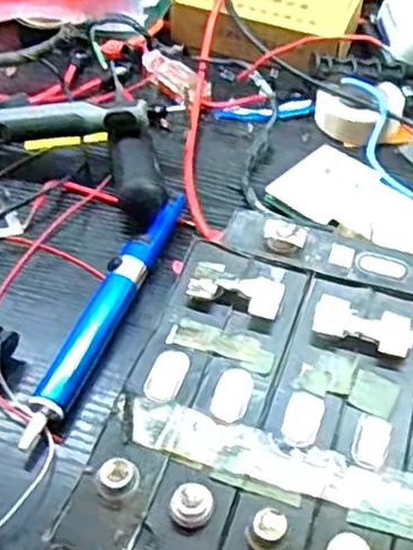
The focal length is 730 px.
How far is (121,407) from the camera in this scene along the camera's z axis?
0.923 feet

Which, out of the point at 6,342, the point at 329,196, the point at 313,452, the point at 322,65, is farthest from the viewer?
the point at 322,65

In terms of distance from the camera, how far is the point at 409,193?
1.613ft

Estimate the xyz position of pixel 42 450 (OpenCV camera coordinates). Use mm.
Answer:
(-84, 90, 385)

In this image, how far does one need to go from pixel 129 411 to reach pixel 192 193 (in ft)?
0.772

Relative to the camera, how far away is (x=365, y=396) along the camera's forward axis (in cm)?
28.9

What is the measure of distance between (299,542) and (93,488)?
74 mm

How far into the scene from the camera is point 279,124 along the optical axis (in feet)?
1.838

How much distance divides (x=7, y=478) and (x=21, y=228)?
0.578 feet

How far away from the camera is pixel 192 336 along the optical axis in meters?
0.305

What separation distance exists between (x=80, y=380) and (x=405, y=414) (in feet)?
0.605

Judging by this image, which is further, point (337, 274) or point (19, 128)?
point (19, 128)

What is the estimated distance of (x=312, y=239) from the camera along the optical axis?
0.341m

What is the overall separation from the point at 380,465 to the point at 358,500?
1.7 cm

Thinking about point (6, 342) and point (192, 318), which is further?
point (6, 342)

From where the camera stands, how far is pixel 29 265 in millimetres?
459

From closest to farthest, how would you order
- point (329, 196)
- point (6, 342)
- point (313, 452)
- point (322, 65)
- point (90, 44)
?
point (313, 452) < point (6, 342) < point (329, 196) < point (322, 65) < point (90, 44)

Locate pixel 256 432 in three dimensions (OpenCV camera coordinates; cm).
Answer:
(1.9, 6.0, 27.8)

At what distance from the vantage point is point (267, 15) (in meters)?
0.599

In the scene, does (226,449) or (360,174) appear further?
(360,174)

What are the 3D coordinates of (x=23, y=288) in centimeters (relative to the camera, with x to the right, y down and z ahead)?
(-11.1, 0.8, 45.0)

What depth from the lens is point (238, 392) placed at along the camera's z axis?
289 millimetres

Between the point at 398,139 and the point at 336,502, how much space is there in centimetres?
35.7
